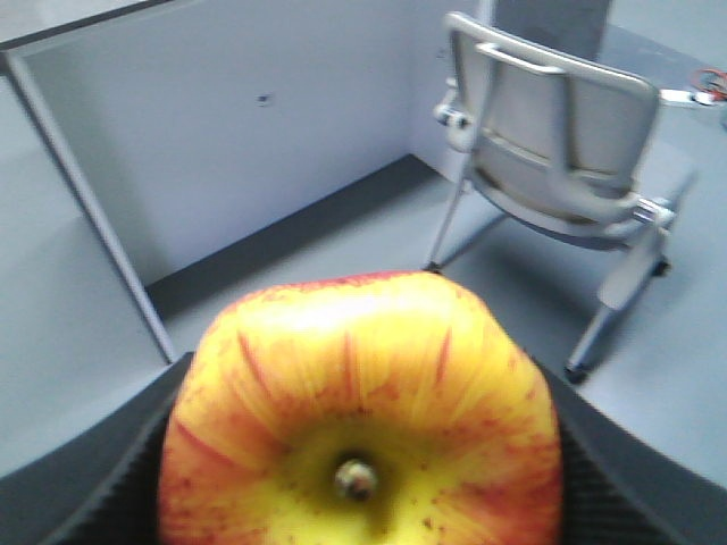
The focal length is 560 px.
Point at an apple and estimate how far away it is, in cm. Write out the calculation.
Position in the image: (361, 409)
Endpoints: (173, 408), (552, 408)
Size in pixels = 552 - 173 = 379 px
True size ≈ 6.1 cm
Distance = focal length · true size / size in pixels = 560 · 6.1 / 379 = 9.0 cm
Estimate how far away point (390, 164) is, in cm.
214.6
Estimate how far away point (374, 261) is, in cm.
179.8
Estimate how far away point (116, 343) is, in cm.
161.9
